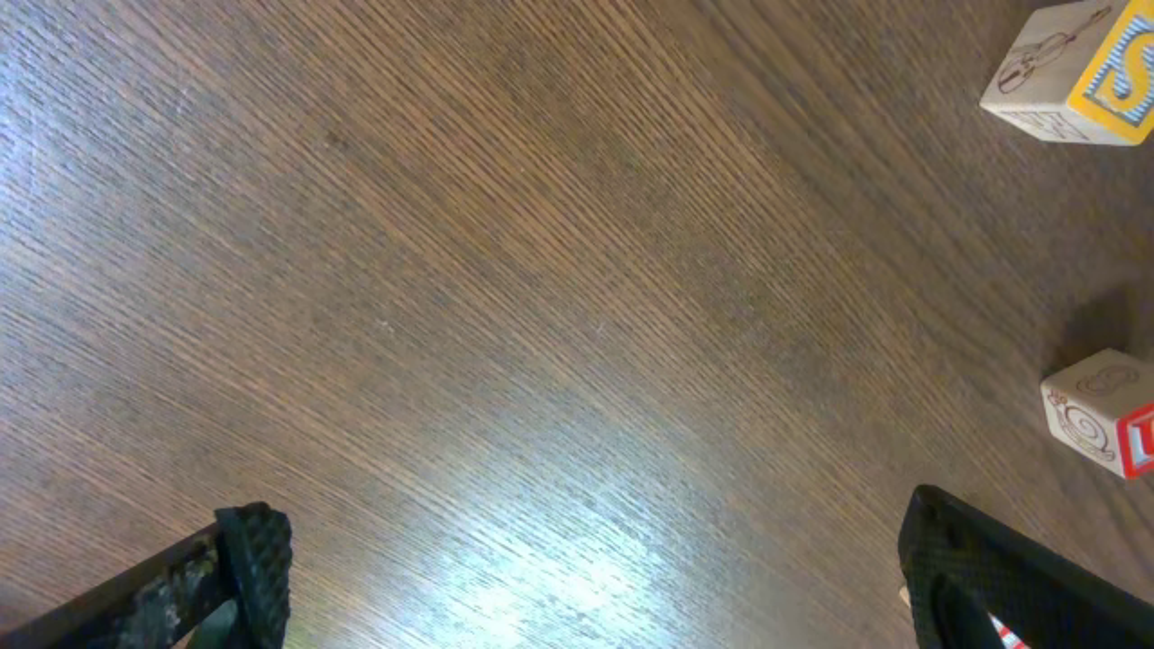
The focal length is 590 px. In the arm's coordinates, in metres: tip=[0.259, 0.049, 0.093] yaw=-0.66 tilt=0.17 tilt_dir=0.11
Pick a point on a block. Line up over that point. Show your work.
Block: at (1100, 393)
Where the gripper would land: (537, 322)
Gap right in the image ≈ 0.205 m
Gap up in the image ≈ -0.027 m
Image right, in the arm's axes = (cos(yaw), sin(yaw)) = (cos(-0.66), sin(-0.66)) = (0.790, -0.613)
Image up, in the arm's axes = (-sin(yaw), cos(yaw)) = (0.613, 0.790)
Move = gap right · image right + gap up · image up = 0.205 · (0.790, -0.613) + (-0.027) · (0.613, 0.790) = (0.145, -0.147) m
New position = tip + move = (0.259, 0.049) + (0.145, -0.147) = (0.404, -0.098) m
Distance to move = √(0.145² + (-0.147)²) = 0.206 m
Lined up before the move (within 0.02 m)? 0.206 ≥ 0.02, so no
